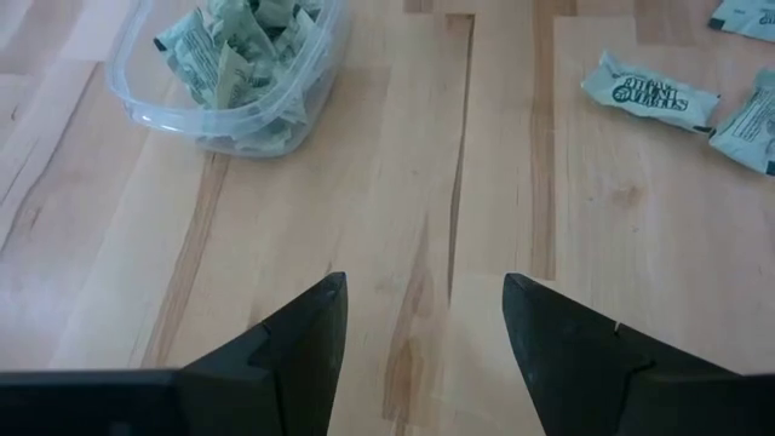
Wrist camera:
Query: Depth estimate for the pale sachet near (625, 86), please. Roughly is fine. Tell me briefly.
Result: The depth of the pale sachet near (625, 86) is 19 cm.
